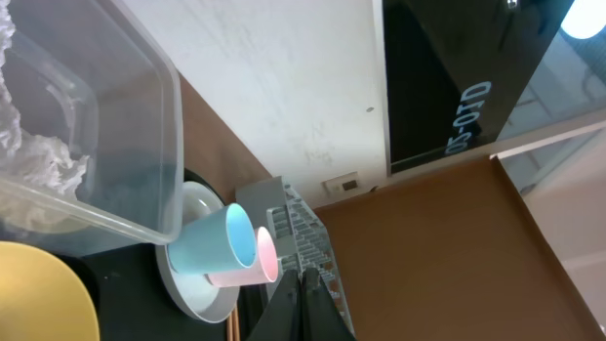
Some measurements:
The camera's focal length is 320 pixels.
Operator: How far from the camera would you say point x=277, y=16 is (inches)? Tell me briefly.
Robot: Depth: 20.7 inches.
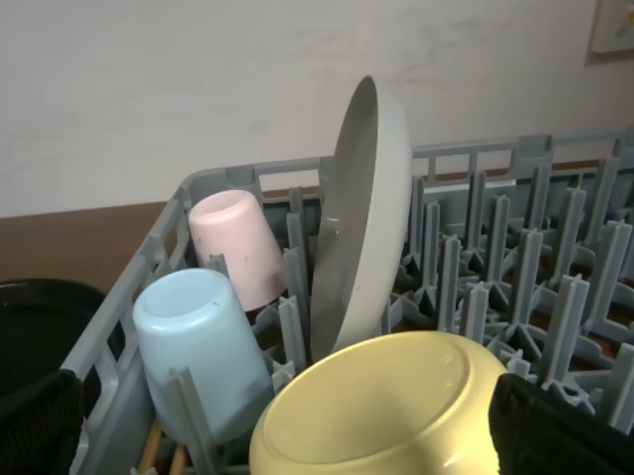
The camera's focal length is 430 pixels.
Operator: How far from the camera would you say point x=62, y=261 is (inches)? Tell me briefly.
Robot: Depth: 19.7 inches.
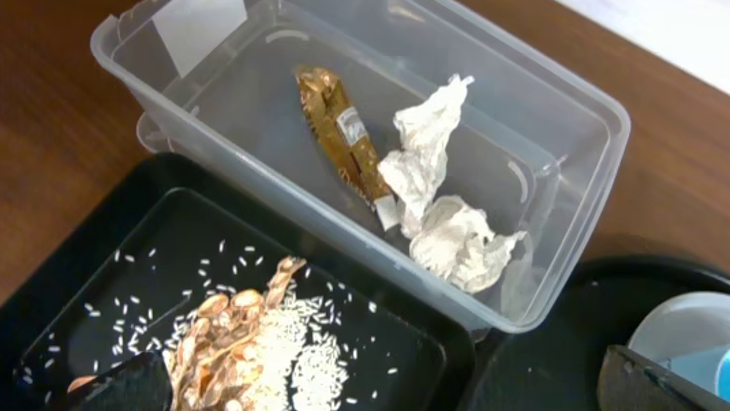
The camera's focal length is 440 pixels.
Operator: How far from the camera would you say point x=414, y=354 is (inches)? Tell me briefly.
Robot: Depth: 12.7 inches.
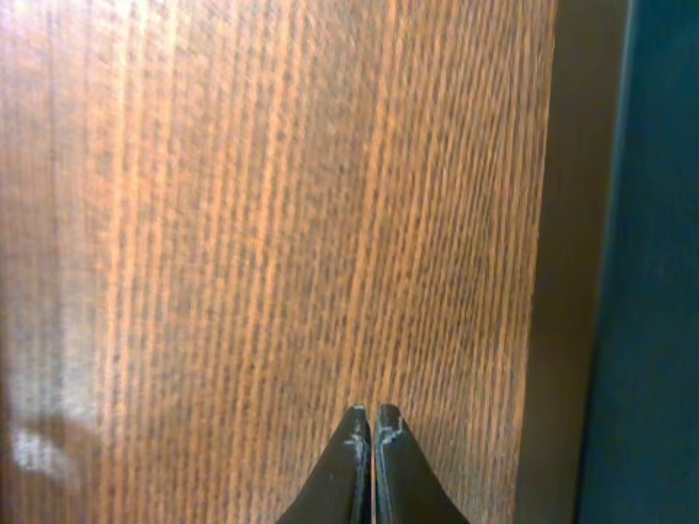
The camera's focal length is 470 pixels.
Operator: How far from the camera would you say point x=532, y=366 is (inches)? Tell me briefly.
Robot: Depth: 4.5 inches.
